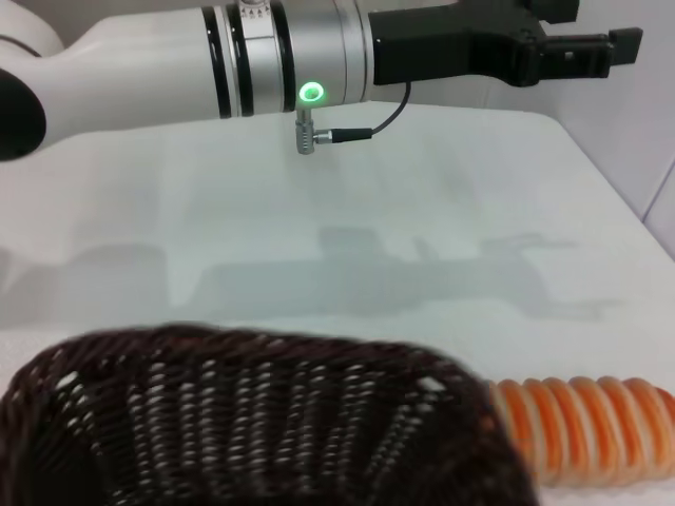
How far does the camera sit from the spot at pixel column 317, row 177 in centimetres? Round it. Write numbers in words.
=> Fifty-eight centimetres
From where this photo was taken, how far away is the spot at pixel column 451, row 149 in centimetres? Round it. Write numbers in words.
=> Sixty-five centimetres
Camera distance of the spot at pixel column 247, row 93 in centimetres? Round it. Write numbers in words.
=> Thirty-two centimetres
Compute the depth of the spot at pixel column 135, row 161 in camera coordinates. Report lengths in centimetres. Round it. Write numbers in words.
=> Fifty-five centimetres
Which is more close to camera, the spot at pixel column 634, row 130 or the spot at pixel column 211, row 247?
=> The spot at pixel column 211, row 247
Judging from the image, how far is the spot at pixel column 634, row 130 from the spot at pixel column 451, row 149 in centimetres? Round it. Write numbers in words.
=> Seventeen centimetres
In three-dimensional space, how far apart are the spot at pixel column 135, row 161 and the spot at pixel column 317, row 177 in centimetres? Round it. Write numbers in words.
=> Sixteen centimetres
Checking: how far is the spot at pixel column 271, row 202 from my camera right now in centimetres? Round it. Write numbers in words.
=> Fifty-four centimetres
